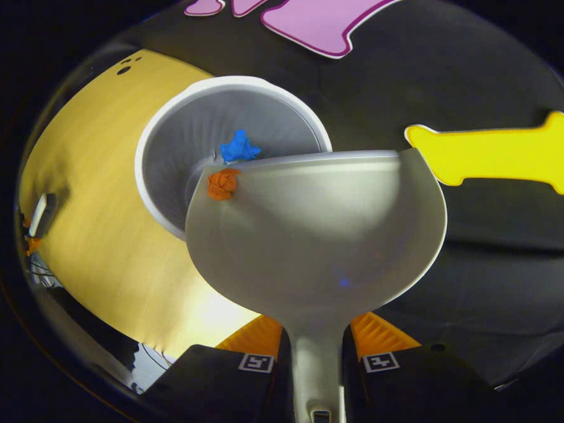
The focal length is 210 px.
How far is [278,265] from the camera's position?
0.17 metres

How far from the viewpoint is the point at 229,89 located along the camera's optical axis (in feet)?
0.72

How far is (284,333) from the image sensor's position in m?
0.10

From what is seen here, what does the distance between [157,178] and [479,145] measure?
43.1 cm

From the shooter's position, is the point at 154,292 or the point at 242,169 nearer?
the point at 242,169

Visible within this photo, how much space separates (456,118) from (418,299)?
566mm

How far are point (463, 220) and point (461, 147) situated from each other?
0.24 meters

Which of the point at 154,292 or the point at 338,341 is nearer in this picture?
the point at 338,341

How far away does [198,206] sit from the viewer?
0.17 m

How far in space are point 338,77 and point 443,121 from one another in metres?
0.17

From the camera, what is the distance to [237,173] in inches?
8.05

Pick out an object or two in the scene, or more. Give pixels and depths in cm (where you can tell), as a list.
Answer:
- white ribbed garbage bin [189, 142]
- broom [40, 214]
- blue paper scrap [239, 147]
- desktop [94, 192]
- orange scrap [222, 183]: 19.5 cm
- white dustpan [321, 236]: 17.5 cm

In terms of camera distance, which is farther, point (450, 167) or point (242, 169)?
point (450, 167)

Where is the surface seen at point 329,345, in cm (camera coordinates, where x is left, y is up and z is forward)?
(-2.2, -8.2, 8.4)

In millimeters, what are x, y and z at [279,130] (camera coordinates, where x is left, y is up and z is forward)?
(8, 145, 300)

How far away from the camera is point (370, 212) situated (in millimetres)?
167

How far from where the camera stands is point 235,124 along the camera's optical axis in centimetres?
30.2

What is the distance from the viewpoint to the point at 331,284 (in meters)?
0.15
